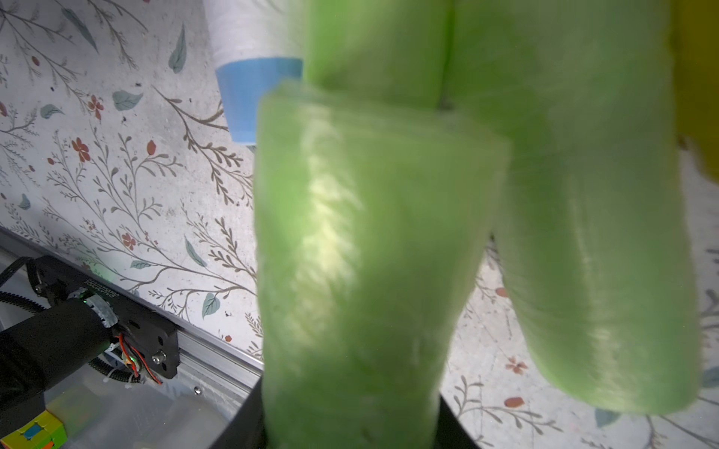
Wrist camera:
the spot at pixel (519, 15) range from camera = 62 mm.
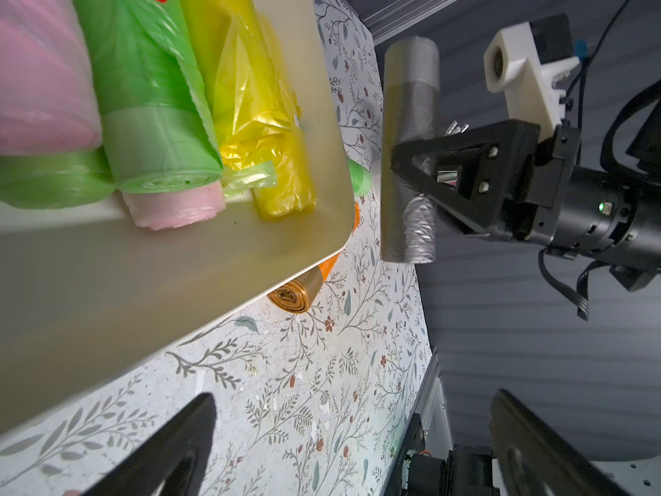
the spot at pixel (208, 206) range from camera = 169 mm.
